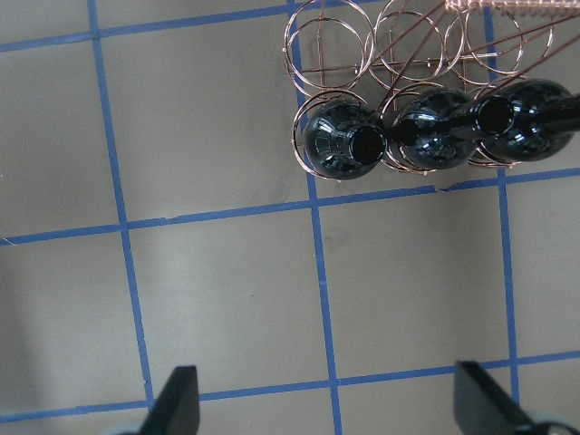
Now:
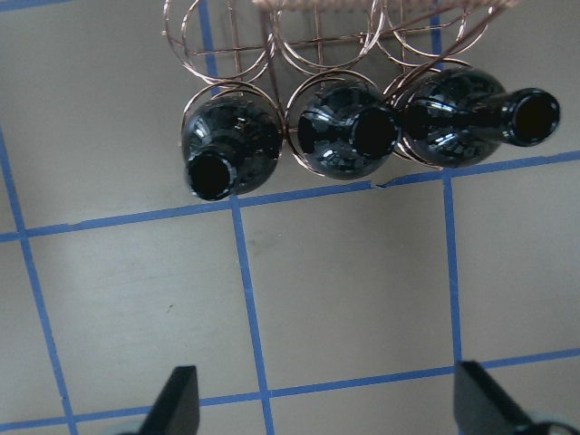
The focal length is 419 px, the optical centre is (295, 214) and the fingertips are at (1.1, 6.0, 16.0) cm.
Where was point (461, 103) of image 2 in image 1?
[540, 105]
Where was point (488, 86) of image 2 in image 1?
[559, 92]
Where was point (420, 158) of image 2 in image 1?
[493, 156]
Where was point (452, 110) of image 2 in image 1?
[533, 111]
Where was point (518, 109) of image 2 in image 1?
out of view
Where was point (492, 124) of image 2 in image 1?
[571, 116]
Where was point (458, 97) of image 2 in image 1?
[535, 101]
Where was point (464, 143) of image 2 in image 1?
[538, 140]
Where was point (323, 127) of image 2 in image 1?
[425, 124]
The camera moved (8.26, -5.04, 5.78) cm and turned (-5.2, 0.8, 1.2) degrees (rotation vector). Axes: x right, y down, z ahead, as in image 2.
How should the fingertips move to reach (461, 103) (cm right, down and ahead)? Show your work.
Same point in image 1: (540, 105)
Lens distortion: small
Without the rotation = (540, 105) rotated by (5.2, -0.8, -1.2) degrees = (536, 59)
Shift in x = 536 - 461 = 75 px
Pixels from centre = 536 - 295 = 241 px
Depth = (focal length * move right - pixels from centre * move ahead) / shift = (419 * 8.26 - 241 * 5.78) / 75 = (3460.94 - 1392.98) / 75 = 2067.96 / 75 = 27.6 cm
Right of the camera = (x - centre x) * depth / focal length = (461 - 295) * 27.6 / 419 = 10.9 cm
Down from the camera = (y - centre y) * depth / focal length = (103 - 214) * 27.6 / 419 = -7.3 cm
Offset = (right, down, depth) - fingertips = (10.9, -7.3, 27.6) - (1.1, 6.0, 16.0) = (9.8, -13.3, 11.6) cm
Between the fingers? no
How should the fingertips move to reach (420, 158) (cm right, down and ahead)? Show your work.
Same point in image 1: (493, 156)
Lens distortion: small
Without the rotation = (493, 156) rotated by (5.2, -0.8, -1.2) degrees = (488, 113)
Shift in x = 488 - 420 = 68 px
Pixels from centre = 488 - 295 = 193 px
Depth = (focal length * move right - pixels from centre * move ahead) / shift = (419 * 8.26 - 193 * 5.78) / 68 = (3460.94 - 1115.54) / 68 = 2345.4 / 68 = 34.5 cm
Right of the camera = (x - centre x) * depth / focal length = (420 - 295) * 34.5 / 419 = 10.3 cm
Down from the camera = (y - centre y) * depth / focal length = (158 - 214) * 34.5 / 419 = -4.6 cm
Offset = (right, down, depth) - fingertips = (10.3, -4.6, 34.5) - (1.1, 6.0, 16.0) = (9.2, -10.6, 18.5) cm
Between the fingers? no
